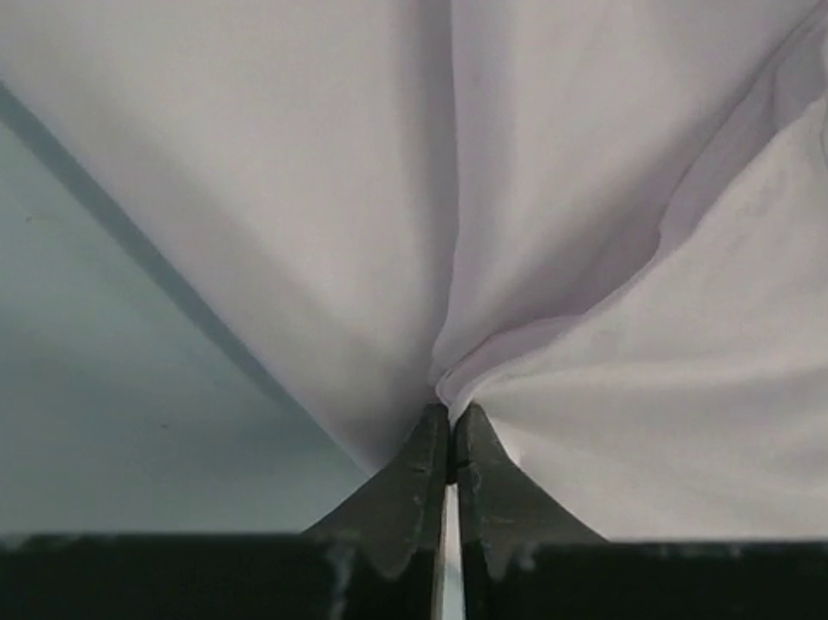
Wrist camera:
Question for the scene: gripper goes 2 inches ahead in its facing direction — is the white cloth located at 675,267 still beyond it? No.
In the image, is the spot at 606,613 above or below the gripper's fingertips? Below.
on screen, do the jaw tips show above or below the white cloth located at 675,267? Below.
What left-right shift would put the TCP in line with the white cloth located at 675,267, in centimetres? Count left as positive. -5.3
